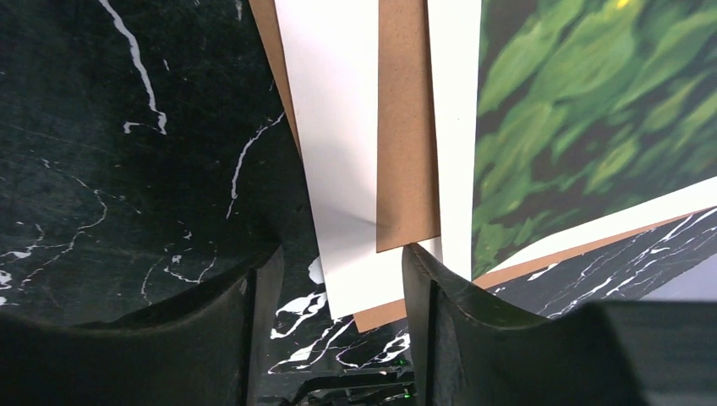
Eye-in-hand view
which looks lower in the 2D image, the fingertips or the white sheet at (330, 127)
The fingertips
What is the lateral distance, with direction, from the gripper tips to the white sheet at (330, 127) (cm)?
Left: 0.1 cm
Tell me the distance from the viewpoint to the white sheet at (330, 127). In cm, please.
About 11.3 cm
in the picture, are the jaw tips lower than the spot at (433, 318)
No
